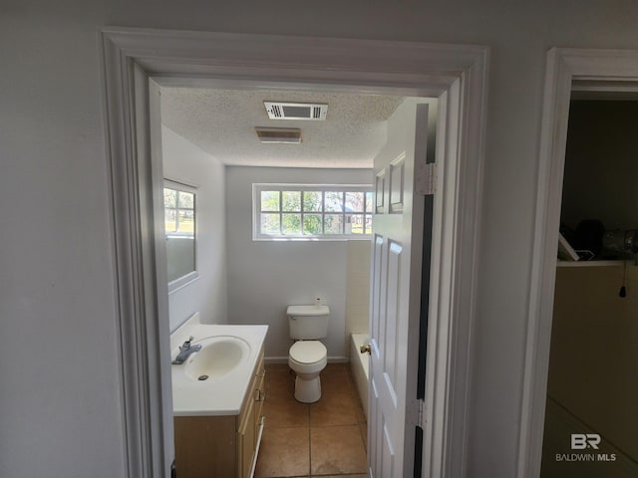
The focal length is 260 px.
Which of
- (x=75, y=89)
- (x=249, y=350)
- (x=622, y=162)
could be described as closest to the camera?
(x=75, y=89)

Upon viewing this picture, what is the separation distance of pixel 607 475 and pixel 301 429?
178cm

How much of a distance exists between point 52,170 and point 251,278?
2.35 meters

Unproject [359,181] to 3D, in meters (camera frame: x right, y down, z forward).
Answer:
(0.44, -0.63, 2.85)

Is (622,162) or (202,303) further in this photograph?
(202,303)

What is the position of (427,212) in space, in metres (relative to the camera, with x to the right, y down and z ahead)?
(0.34, -0.08, 0.82)

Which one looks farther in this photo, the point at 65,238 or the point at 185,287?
the point at 185,287

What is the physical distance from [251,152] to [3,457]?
1.98 meters

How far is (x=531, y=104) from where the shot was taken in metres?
0.62

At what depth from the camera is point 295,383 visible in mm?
2555

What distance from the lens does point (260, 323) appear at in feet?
9.44

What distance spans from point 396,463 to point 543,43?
1302 mm

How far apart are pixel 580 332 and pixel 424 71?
1.18 metres

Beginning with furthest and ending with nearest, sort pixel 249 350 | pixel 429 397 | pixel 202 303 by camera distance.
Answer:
pixel 202 303
pixel 249 350
pixel 429 397

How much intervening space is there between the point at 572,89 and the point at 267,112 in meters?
1.10

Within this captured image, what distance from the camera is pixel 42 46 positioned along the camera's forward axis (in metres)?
0.55

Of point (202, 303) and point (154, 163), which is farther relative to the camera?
point (202, 303)

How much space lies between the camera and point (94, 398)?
0.63 m

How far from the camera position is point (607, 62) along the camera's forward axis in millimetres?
604

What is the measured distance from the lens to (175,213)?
1717 millimetres

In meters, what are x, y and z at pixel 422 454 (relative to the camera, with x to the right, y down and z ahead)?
(0.33, 0.69, 0.83)

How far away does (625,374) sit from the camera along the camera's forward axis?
3.08 ft

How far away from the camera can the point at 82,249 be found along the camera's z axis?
23.5 inches
